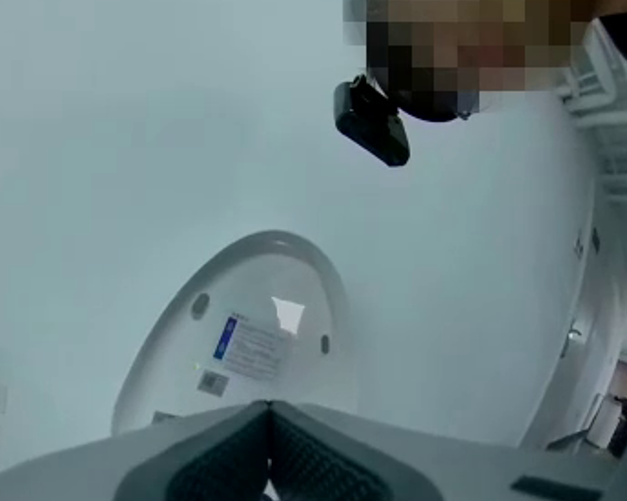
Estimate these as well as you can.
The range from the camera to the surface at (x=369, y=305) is 61 centimetres.
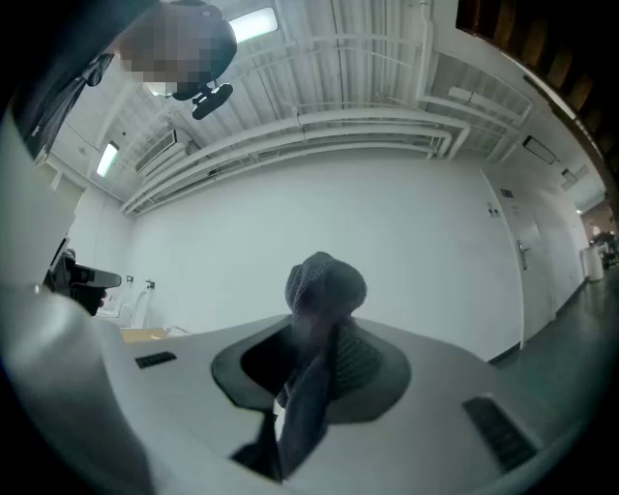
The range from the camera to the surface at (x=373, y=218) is 110 centimetres.
